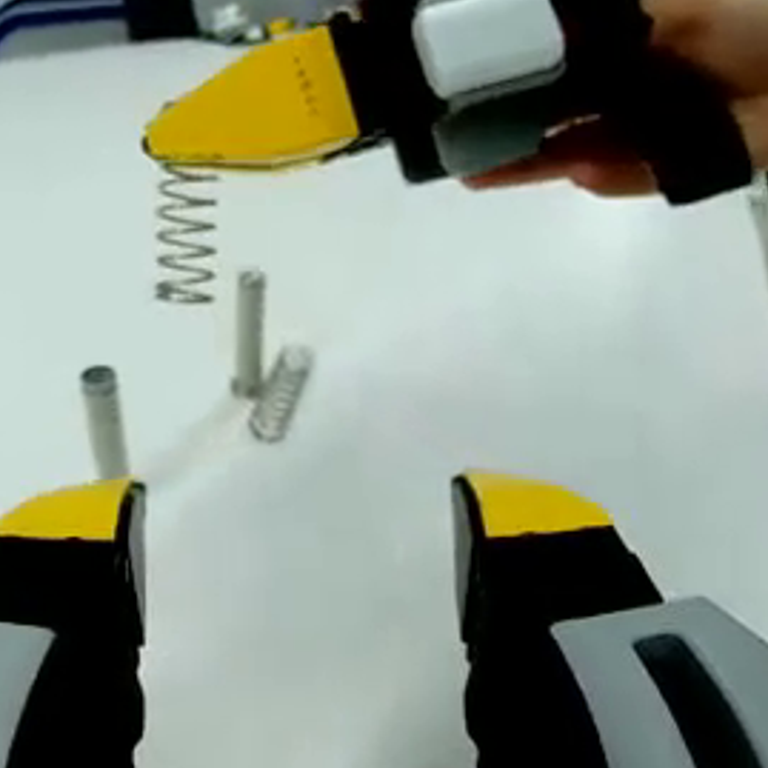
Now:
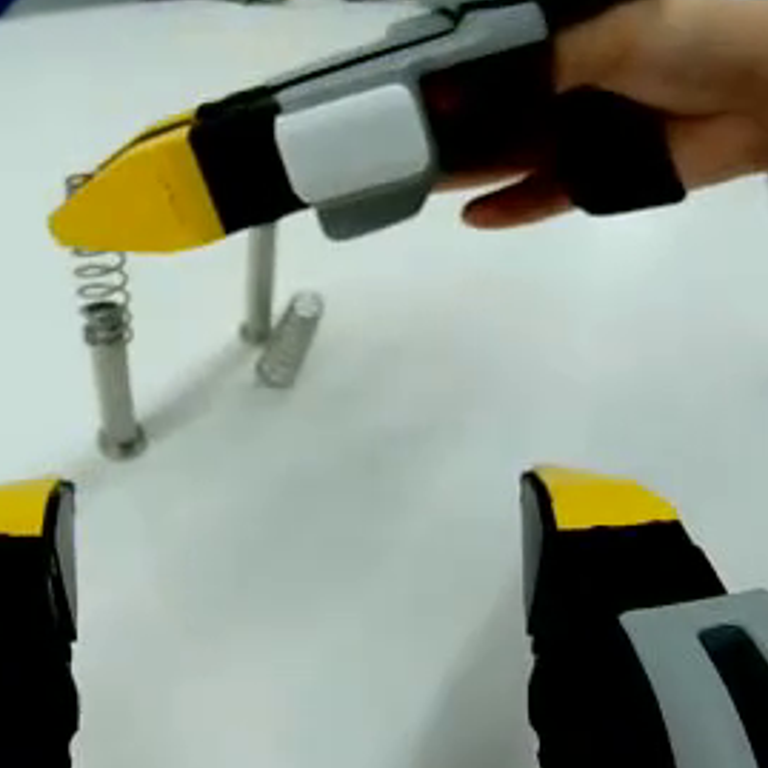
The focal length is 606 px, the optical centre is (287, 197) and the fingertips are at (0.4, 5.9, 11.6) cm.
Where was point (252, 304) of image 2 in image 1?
[243, 358]
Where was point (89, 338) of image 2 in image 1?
[84, 399]
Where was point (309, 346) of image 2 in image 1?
[300, 398]
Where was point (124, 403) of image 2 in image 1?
[119, 460]
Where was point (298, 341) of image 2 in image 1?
[288, 394]
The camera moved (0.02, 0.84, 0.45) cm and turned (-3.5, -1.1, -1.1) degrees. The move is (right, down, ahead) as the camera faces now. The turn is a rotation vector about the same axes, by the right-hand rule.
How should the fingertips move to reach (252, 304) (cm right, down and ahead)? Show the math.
Match in image 1: (243, 358)
Lens distortion: too large to triangulate
Depth by eye ≈ 24.9 cm
Right of the camera = (x - centre x) * depth / focal length = (252 - 287) * 24.9 / 606 = -1.4 cm
Down from the camera = (y - centre y) * depth / focal length = (304 - 197) * 24.9 / 606 = 4.4 cm
From the fingertips = (right, down, depth) - fingertips = (-1.4, 4.4, 24.9) - (0.4, 5.9, 11.6) = (-1.8, -1.5, 13.3) cm
Between the fingers? no
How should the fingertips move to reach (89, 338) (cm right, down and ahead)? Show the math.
Match in image 1: (84, 399)
Lens distortion: too large to triangulate
Depth by eye ≈ 17.0 cm
Right of the camera ≈ -5.9 cm
Down from the camera ≈ 4.2 cm
From the fingertips = (right, down, depth) - fingertips = (-5.9, 4.2, 17.0) - (0.4, 5.9, 11.6) = (-6.3, -1.7, 5.4) cm
Between the fingers? no
